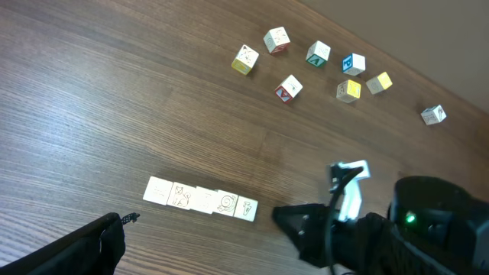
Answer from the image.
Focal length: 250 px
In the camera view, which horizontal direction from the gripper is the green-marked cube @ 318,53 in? right
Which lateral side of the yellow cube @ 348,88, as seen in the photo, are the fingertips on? left
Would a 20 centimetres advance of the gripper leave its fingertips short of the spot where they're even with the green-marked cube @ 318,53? Yes.
